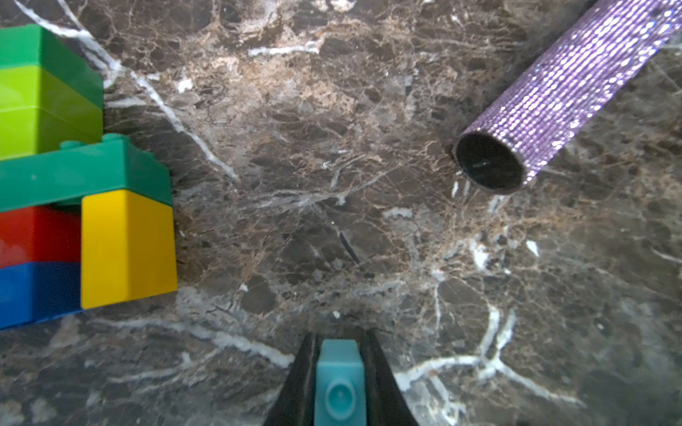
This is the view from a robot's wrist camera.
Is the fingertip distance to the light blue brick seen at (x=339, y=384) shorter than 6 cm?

yes

